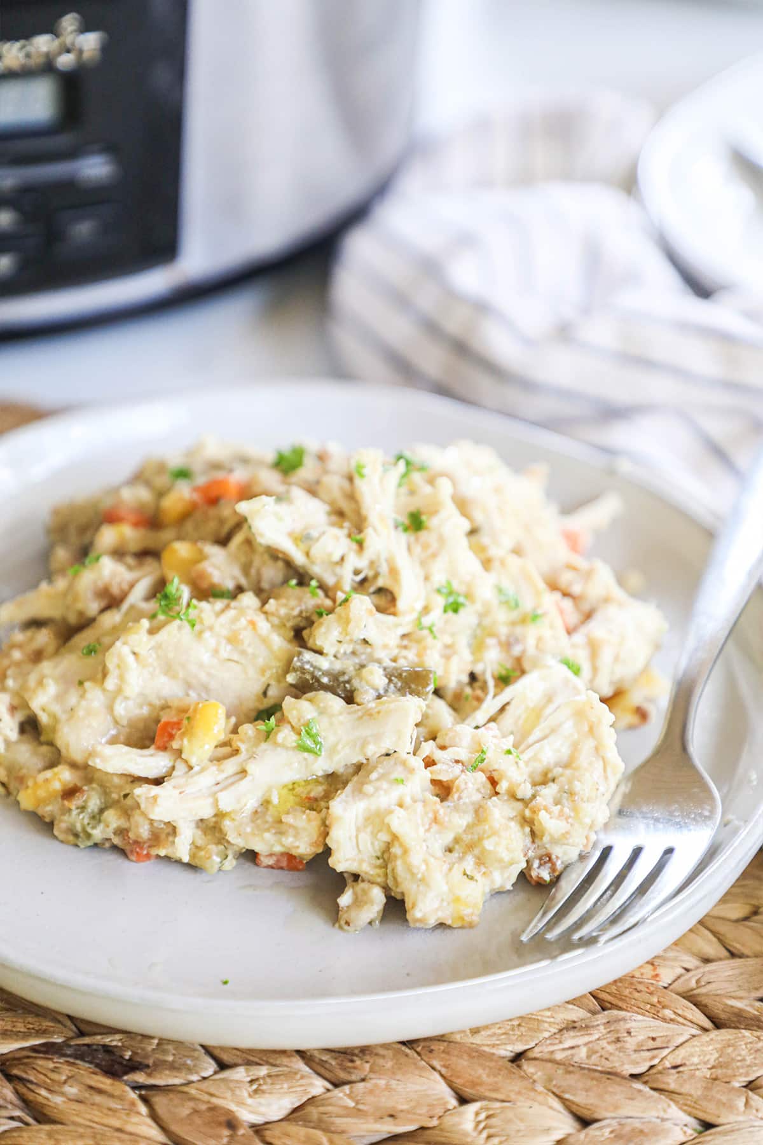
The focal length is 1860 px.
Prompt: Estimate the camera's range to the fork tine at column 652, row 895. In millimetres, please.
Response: 253

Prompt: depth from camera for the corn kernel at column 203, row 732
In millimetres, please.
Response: 261

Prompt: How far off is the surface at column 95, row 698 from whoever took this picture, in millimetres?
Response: 270

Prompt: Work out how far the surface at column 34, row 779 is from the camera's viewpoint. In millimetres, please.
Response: 267

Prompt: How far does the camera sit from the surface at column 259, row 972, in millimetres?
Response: 247

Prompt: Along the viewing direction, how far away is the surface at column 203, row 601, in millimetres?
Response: 283

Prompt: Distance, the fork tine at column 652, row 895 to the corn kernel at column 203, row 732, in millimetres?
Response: 66

